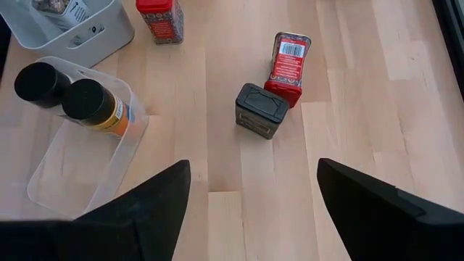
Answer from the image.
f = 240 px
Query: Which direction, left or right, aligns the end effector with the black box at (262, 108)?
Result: right
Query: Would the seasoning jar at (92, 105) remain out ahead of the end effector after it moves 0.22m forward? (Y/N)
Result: N
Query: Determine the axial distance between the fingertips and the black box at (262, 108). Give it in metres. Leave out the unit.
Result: 0.163
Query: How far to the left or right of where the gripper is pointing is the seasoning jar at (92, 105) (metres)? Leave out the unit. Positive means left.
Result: 0.151
